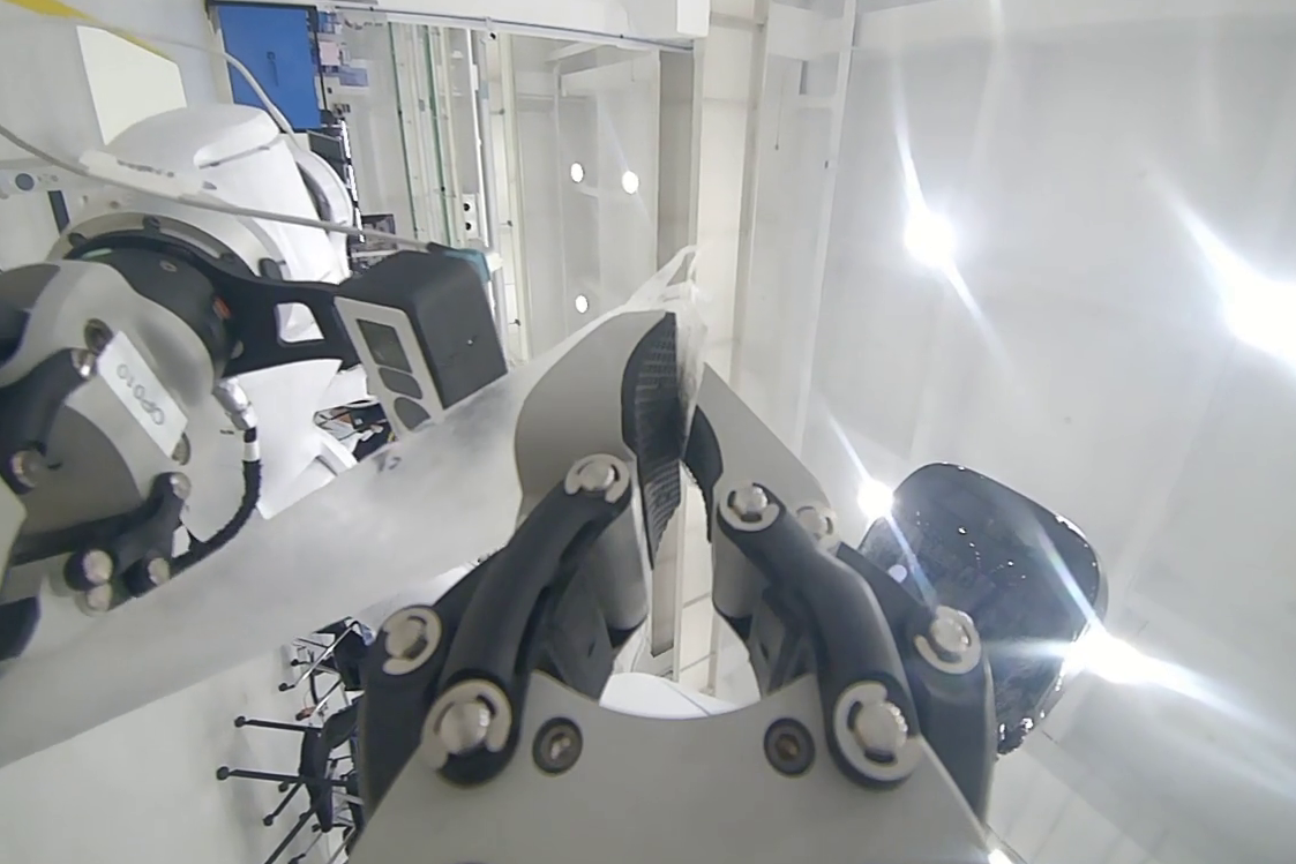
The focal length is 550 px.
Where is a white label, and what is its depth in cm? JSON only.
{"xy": [126, 372], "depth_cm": 14.6}
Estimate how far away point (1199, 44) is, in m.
3.02
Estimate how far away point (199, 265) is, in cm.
18.6
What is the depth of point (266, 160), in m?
0.24
